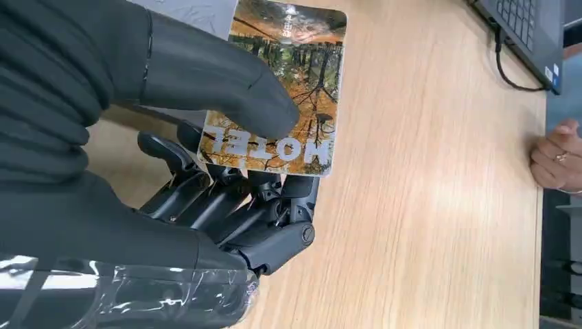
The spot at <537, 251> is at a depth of 42.3 cm.
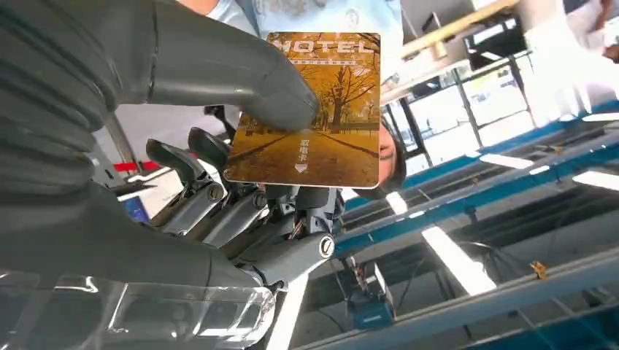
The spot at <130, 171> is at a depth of 169.1 cm.
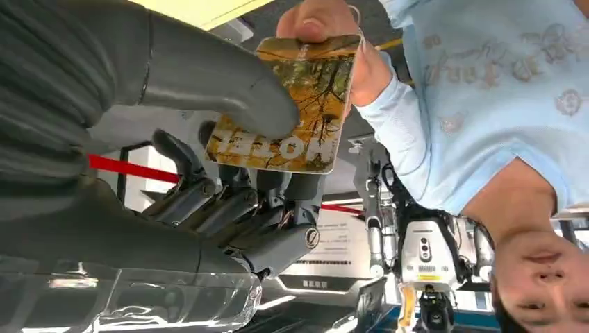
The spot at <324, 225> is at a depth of 808.0 cm.
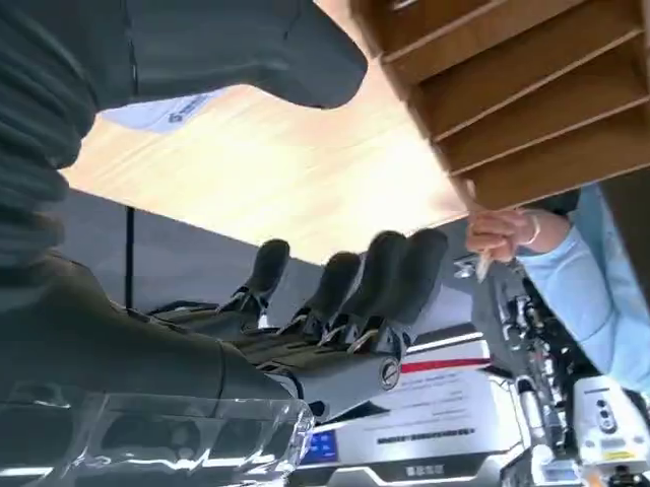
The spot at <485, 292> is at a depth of 337.3 cm.
